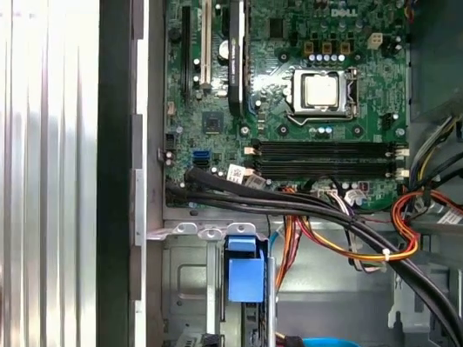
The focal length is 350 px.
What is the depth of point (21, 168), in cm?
37.3
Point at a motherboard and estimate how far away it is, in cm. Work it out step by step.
Location: (286, 90)
Edge pixels: (165, 101), (406, 105)
Size in pixels = √((406 - 165)² + (105 - 101)²) = 241 px
Physical size ≈ 24.8 cm
Distance from the camera = focal length × physical size / size in pixels = 350 × 24.8 / 241 = 36.0 cm
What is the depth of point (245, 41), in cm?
28.2
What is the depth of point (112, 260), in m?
0.19
